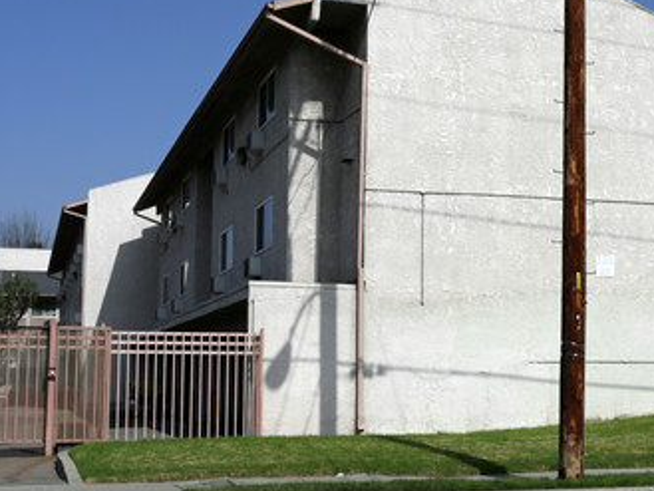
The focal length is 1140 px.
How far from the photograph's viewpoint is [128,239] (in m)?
40.7

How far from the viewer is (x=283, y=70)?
21.4 meters

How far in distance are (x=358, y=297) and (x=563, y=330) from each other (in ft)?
20.0

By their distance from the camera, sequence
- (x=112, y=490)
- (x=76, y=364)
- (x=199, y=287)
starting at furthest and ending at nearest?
1. (x=199, y=287)
2. (x=76, y=364)
3. (x=112, y=490)

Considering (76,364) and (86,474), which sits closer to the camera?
(86,474)

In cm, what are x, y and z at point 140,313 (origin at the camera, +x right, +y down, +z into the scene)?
(-655, 237, 4040)

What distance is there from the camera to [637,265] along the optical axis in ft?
68.2

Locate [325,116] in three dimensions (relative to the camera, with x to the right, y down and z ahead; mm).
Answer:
(-32, -2366, 20780)

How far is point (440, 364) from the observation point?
19.4m

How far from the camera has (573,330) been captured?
518 inches

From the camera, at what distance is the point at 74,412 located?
57.1 ft

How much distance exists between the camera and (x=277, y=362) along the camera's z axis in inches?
730

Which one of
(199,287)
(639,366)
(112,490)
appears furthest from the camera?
(199,287)

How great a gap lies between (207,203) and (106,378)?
47.0 ft

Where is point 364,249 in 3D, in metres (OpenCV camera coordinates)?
(0.64, 0.06, 19.04)

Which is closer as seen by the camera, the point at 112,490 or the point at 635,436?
the point at 112,490

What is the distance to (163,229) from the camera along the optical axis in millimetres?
37504

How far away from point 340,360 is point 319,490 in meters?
6.46

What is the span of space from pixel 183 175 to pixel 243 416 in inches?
611

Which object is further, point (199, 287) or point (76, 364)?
point (199, 287)

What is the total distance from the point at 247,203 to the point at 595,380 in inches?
327

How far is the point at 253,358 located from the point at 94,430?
276 centimetres

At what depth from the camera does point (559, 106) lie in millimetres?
20818
